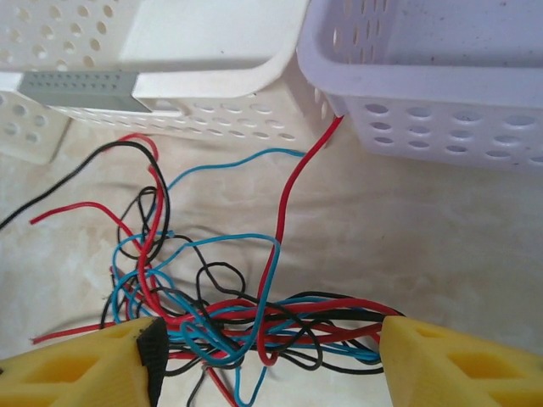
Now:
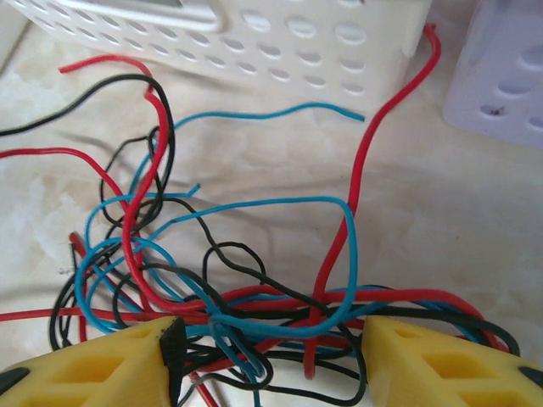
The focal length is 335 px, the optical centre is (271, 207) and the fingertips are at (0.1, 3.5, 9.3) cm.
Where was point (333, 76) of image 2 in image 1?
[270, 131]
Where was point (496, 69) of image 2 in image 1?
[361, 116]
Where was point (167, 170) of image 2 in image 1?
[167, 214]
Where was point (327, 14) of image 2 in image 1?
[242, 101]
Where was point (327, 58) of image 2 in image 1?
[259, 122]
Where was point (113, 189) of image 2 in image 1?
[126, 232]
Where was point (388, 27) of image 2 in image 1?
[279, 104]
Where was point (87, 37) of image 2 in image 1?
[109, 124]
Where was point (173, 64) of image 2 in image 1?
[170, 134]
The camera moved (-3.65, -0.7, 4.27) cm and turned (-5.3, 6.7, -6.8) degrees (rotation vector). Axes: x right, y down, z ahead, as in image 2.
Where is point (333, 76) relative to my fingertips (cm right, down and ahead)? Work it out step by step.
In image 1: (270, 131)
Lens distortion: small
With the camera's turn undone = (270, 131) rotated by (5.3, -6.7, 6.8) degrees = (241, 95)
Shift in x = 241 - 333 = -92 px
Pixels from centre = 241 - 271 = -30 px
Depth = (focal length * move right - pixels from centre * move ahead) / shift = (335 * (-3.65) - (-30) * 4.27) / (-92) = (-1222.75 - (-128.1)) / (-92) = -1094.65 / (-92) = 11.9 cm
Right of the camera = (x - centre x) * depth / focal length = (333 - 271) * 11.9 / 335 = 2.2 cm
Down from the camera = (y - centre y) * depth / focal length = (76 - 207) * 11.9 / 335 = -4.7 cm
From the fingertips = (right, down, depth) - fingertips = (2.2, -4.7, 11.9) - (0.1, 3.5, 9.3) = (2.1, -8.2, 2.6) cm
Between the fingers? no
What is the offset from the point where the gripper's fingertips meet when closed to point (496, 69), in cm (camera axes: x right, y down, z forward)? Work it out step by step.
In image 1: (361, 116)
Lens distortion: small
With the camera's turn undone = (361, 116) rotated by (5.3, -6.7, 6.8) degrees = (334, 94)
Shift in x = 334 - 496 = -162 px
Pixels from centre = 334 - 271 = 63 px
Depth = (focal length * move right - pixels from centre * move ahead) / shift = (335 * (-3.65) - 63 * 4.27) / (-162) = (-1222.75 - 269.01) / (-162) = -1491.76 / (-162) = 9.2 cm
Right of the camera ≈ 6.3 cm
Down from the camera ≈ -3.9 cm
From the fingertips = (right, down, depth) - fingertips = (6.3, -3.9, 9.2) - (0.1, 3.5, 9.3) = (6.2, -7.4, -0.1) cm
Between the fingers? no
